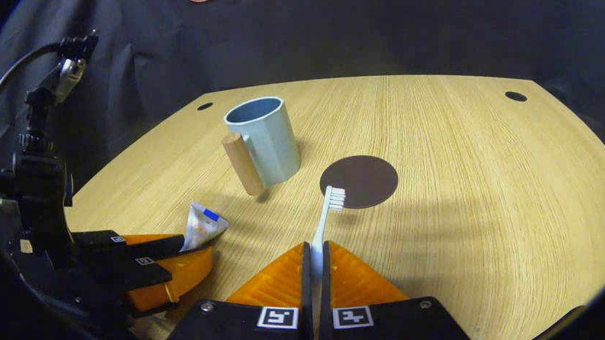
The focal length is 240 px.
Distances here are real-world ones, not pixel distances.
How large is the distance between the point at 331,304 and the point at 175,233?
0.248 m

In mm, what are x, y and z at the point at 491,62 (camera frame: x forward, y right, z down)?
(345, 439, -267)

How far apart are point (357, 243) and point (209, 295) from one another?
15.3 centimetres

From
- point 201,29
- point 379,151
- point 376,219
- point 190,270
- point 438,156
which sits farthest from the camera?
point 201,29

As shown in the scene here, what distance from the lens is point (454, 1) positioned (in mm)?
270

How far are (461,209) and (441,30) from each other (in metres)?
0.443

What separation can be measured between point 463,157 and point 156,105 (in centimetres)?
100.3

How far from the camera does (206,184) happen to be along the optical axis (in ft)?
1.061

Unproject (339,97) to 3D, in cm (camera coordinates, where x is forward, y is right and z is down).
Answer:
(46.8, 7.8, -17.4)

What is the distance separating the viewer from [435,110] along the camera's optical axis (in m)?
0.340

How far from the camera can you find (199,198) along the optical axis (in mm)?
303

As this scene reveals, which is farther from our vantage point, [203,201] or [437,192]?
[203,201]

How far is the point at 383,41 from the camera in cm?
43.7

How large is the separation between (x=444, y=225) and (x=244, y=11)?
0.694 m

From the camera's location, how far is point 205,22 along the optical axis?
0.544 meters

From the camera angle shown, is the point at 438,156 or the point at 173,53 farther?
the point at 173,53

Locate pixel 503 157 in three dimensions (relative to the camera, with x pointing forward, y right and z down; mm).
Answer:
(214, 257, -9)

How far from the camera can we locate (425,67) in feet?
1.470

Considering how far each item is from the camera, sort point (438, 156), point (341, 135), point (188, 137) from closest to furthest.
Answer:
point (438, 156) → point (341, 135) → point (188, 137)

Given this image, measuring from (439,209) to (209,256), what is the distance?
8.93 inches

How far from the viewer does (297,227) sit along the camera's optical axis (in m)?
0.230

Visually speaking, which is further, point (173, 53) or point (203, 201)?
point (173, 53)

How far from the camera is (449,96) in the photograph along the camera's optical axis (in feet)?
1.202
